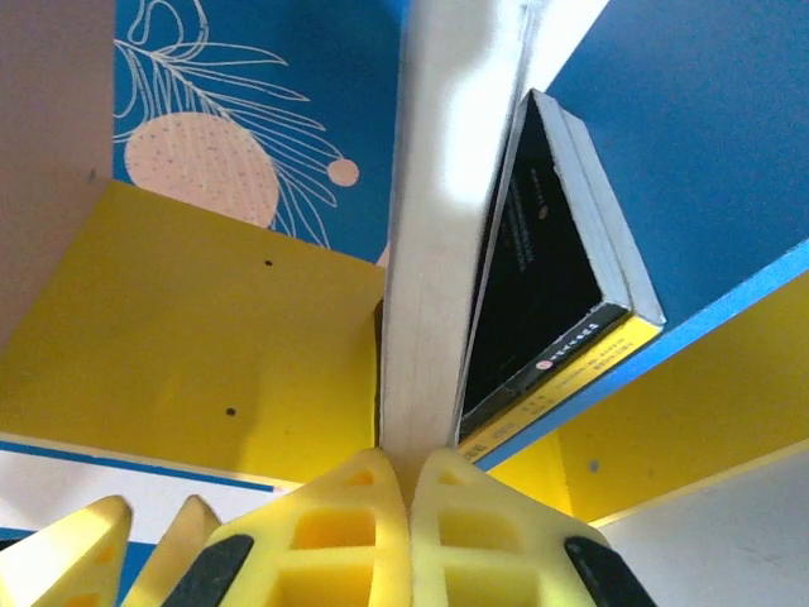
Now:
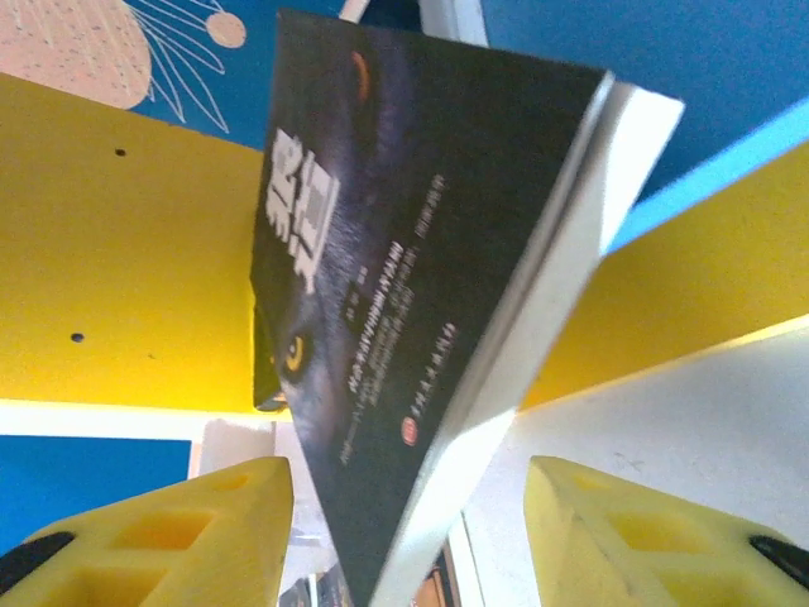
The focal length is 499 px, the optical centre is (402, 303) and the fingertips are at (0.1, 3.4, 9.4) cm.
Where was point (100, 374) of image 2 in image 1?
[247, 446]
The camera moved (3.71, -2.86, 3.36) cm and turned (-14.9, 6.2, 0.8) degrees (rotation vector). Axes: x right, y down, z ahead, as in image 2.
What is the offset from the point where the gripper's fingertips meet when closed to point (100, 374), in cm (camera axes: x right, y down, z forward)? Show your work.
Match in image 1: (247, 446)
Lens distortion: small
Without the rotation = (247, 446) rotated by (14.9, -6.2, -0.8) degrees = (194, 318)
Disparity in x = 194 - 100 = 94 px
Pixels from centre = 194 - 402 = -208 px
Depth = (focal length * move right - pixels from centre * move ahead) / disparity = (499 * 3.71 - (-208) * 3.36) / 94 = (1851.29 - (-698.88)) / 94 = 2550.17 / 94 = 27.1 cm
Right of the camera ≈ -16.6 cm
Down from the camera ≈ 3.9 cm
Offset = (right, down, depth) - fingertips = (-16.6, 3.9, 27.1) - (0.1, 3.4, 9.4) = (-16.7, 0.5, 17.7) cm
Would the fingertips close on that exact spot? no
